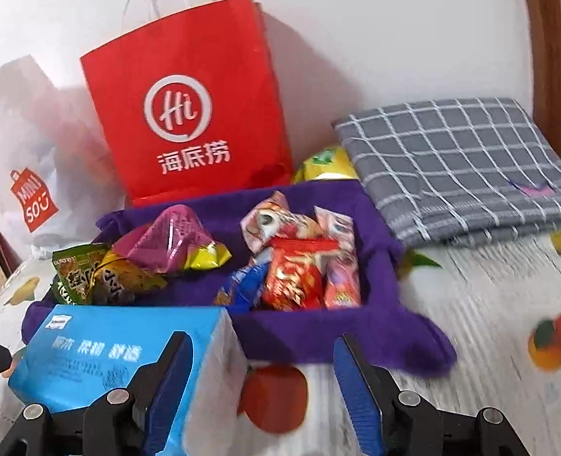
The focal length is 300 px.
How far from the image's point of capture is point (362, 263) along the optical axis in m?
0.24

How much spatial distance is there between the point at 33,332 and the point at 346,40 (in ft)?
1.75

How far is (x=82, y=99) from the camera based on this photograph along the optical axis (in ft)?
1.31

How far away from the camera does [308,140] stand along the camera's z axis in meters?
0.44

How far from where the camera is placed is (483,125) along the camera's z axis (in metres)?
0.35

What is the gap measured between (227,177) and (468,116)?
1.173 ft

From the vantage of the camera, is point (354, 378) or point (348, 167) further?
point (348, 167)

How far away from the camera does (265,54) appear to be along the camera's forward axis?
0.30m

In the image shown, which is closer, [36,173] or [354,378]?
[354,378]

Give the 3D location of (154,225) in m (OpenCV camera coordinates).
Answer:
(-0.113, -0.004, 0.255)

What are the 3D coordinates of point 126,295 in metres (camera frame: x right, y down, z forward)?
(-0.135, 0.057, 0.235)

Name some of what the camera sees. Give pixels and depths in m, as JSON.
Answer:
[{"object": "blue tissue pack", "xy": [119, 359], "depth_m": 0.134}]

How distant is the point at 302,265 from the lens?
8.30 inches

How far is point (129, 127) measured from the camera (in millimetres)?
333

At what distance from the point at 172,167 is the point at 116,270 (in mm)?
175

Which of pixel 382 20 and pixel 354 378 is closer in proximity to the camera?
pixel 354 378

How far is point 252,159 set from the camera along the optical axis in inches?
13.87

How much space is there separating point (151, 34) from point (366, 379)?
373 mm
